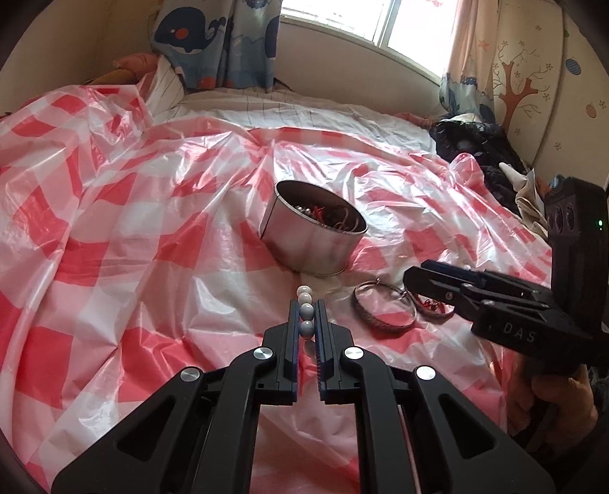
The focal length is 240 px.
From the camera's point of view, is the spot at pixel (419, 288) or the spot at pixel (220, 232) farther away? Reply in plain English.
Farther: the spot at pixel (220, 232)
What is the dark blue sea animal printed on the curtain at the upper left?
A whale
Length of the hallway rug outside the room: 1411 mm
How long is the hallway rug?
1411 mm
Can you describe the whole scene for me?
A bed is covered with a shiny checked plastic sheet, and a metal tin and some ring-shaped items rest on it. Black gripper jaws hold some pale beads in the foreground, while a hand holds another black gripper device at the right. Behind the bed are a bright window, patterned curtains and a decorated wall.
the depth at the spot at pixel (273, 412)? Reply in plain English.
Approximately 0.103 metres.
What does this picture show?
It shows a black gripper holding a few pale beads above a plastic-covered bed, with a second hand-held gripper to the right.
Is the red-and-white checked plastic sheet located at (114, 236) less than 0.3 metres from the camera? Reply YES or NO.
YES
